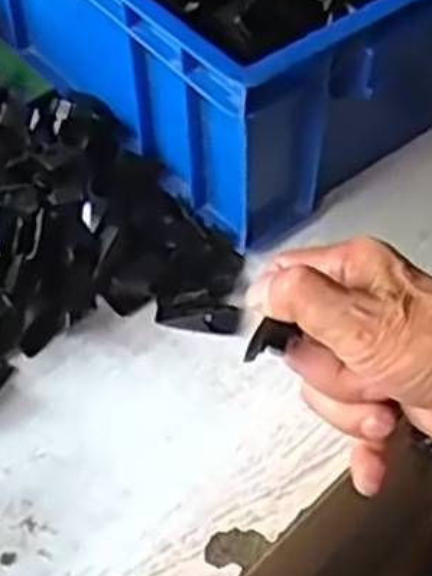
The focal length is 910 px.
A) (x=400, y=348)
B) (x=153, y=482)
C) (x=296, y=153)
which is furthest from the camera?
(x=296, y=153)

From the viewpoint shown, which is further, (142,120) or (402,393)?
(142,120)

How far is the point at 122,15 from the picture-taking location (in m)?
0.458

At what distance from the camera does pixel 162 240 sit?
19.81 inches

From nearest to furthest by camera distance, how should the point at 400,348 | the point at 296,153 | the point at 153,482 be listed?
1. the point at 400,348
2. the point at 153,482
3. the point at 296,153

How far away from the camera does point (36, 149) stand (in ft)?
1.676

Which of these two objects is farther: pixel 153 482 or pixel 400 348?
pixel 153 482

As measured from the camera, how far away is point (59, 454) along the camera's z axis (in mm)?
428

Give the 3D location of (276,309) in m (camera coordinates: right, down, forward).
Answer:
(0.025, 0.009, 0.381)

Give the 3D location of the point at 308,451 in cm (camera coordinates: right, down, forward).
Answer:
(4.3, 7.6, 42.7)

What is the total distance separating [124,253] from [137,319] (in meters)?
0.036

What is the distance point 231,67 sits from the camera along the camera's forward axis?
16.13 inches

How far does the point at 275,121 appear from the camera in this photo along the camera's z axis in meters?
0.471

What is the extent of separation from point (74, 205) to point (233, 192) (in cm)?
8.5

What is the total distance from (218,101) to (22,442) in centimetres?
18.5

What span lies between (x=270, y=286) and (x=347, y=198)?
0.154 m

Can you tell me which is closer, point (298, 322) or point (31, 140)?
point (298, 322)

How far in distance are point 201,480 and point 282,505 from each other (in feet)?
0.126

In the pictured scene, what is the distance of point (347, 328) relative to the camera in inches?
14.52

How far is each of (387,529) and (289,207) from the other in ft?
2.233

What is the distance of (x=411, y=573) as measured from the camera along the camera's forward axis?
3.594 feet

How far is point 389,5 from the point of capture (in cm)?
44.4

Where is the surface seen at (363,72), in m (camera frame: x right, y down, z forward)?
(0.074, -0.108, 0.452)
